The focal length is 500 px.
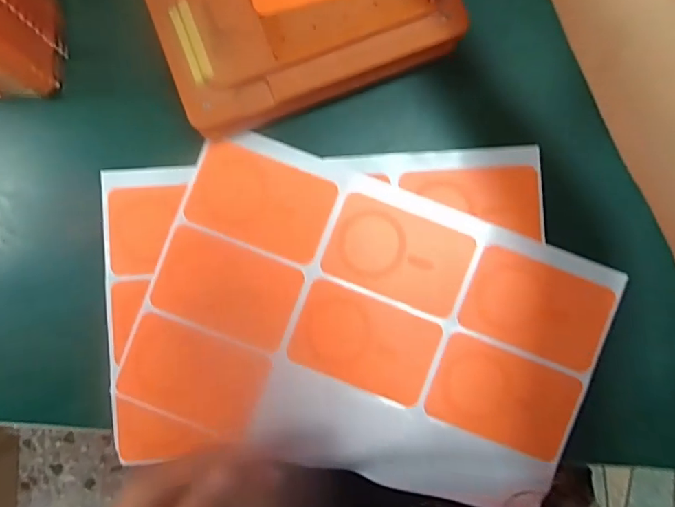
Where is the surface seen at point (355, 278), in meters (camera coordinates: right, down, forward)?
(0.014, 0.019, 0.401)

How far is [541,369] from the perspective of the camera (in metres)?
0.409

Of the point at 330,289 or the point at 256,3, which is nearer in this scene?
the point at 256,3

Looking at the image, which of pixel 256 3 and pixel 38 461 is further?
pixel 38 461

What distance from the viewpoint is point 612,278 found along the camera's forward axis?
1.335ft

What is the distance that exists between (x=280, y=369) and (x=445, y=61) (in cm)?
28.5

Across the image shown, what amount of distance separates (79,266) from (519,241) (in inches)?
15.81

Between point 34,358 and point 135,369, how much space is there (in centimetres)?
12.2

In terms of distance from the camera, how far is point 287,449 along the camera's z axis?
15.08 inches

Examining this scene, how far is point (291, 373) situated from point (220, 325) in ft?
0.224

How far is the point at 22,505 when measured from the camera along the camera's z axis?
1141mm

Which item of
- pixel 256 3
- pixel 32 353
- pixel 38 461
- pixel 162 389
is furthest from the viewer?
pixel 38 461

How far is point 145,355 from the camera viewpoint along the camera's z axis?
0.389 m

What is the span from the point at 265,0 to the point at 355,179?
0.145 metres

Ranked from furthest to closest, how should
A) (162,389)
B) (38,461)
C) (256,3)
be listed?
(38,461) → (162,389) → (256,3)

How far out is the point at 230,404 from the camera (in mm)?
392

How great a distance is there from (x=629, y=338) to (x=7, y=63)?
0.532m

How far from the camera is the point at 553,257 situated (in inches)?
16.07

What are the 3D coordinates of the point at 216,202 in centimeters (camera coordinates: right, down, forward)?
(-9.7, -4.1, 38.9)

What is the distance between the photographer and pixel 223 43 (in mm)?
319

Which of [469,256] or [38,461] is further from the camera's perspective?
[38,461]

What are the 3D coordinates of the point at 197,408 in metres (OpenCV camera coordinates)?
(-0.111, 0.123, 0.392)

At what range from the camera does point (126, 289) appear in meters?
0.385
